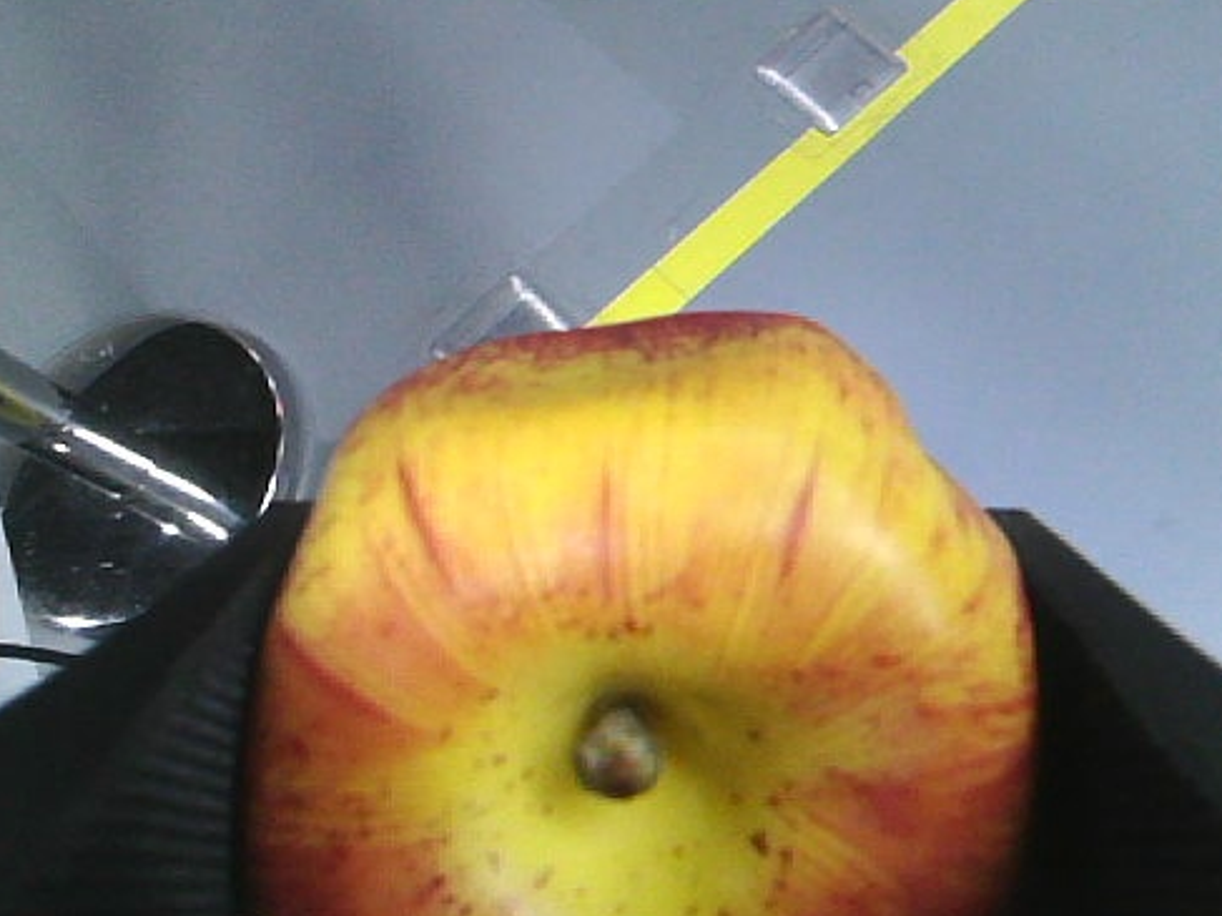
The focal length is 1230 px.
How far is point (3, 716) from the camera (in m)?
0.083
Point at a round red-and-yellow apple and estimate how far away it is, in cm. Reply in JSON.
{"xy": [648, 641], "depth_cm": 9.7}
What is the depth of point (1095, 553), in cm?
105.4
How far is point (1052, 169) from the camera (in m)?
1.223
